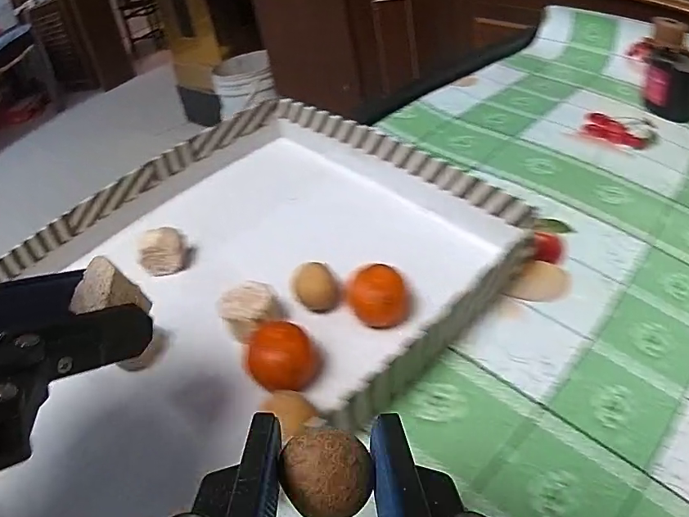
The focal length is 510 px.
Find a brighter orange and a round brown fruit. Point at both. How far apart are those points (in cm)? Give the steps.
Brighter orange: at (377, 295), depth ≈ 23.9 cm
Round brown fruit: at (327, 473), depth ≈ 10.6 cm
Gap in the image plane ≈ 4.9 cm
Depth gap = 23.9 - 10.6 = 13.3 cm
Total distance = √(gap in the image plane² + depth gap²) = √(4.9² + 13.3²) = 14.2 cm
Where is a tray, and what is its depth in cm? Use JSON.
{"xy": [286, 184], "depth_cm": 34.6}
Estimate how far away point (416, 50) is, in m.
1.373
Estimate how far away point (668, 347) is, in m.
0.211
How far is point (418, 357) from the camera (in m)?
0.216
